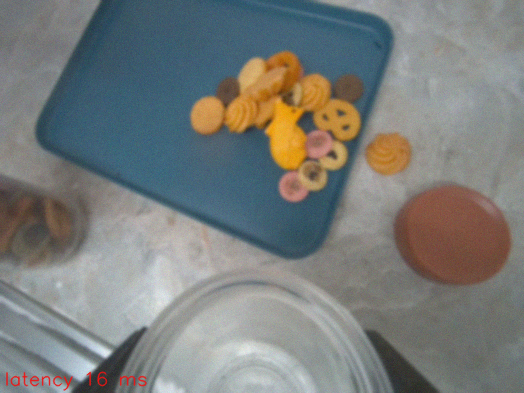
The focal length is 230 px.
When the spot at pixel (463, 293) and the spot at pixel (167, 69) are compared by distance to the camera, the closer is the spot at pixel (463, 293).
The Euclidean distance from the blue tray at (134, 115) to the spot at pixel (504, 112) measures 0.403m.
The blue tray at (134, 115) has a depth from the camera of 0.288m.
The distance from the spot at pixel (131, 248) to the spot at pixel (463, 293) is 0.334m.
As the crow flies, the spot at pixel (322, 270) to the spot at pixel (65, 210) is 0.281m.
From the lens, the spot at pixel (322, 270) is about 0.227m away.
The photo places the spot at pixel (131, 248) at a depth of 0.254m.
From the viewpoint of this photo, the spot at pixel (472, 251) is 0.203m away.
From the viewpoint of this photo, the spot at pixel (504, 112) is 0.244m away.
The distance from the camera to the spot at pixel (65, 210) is 0.245m.
